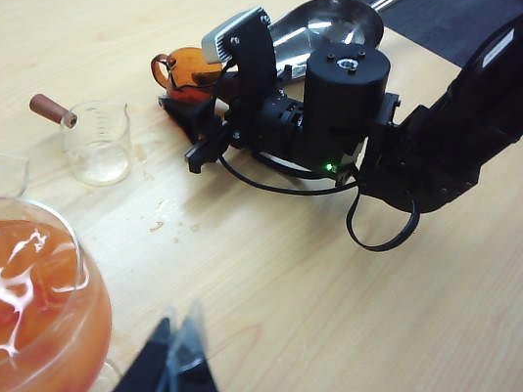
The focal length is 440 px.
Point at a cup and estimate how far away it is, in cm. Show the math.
Location: (97, 145)
Endpoints: (63, 145), (129, 141)
Span in pixels = sqrt((129 - 63)^2 + (145 - 141)^2) = 66 px
Physical span: about 6.4 cm
Distance = focal length * physical span / span in pixels = 440 * 6.4 / 66 = 42.7 cm
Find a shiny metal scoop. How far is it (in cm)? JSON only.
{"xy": [343, 20], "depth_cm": 58.2}
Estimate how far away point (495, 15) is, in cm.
228.0
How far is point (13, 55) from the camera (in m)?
0.53
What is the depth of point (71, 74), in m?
0.52
